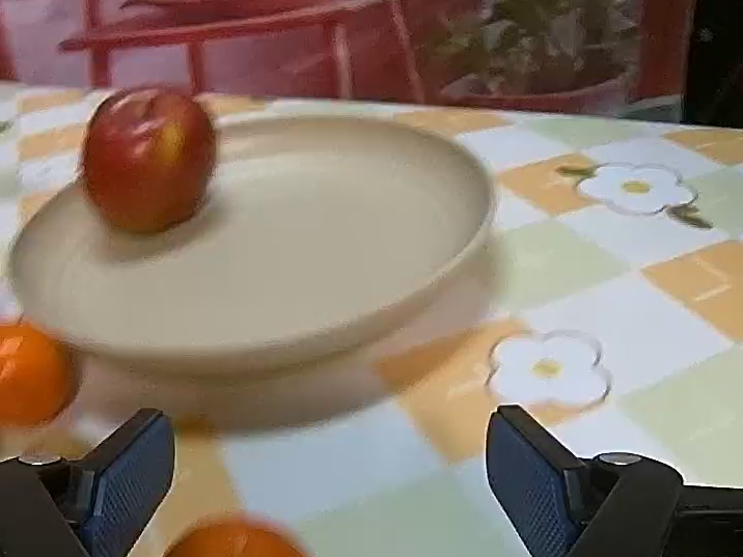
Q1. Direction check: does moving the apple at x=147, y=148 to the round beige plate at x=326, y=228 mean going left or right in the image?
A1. right

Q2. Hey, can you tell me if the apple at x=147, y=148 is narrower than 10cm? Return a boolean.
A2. True

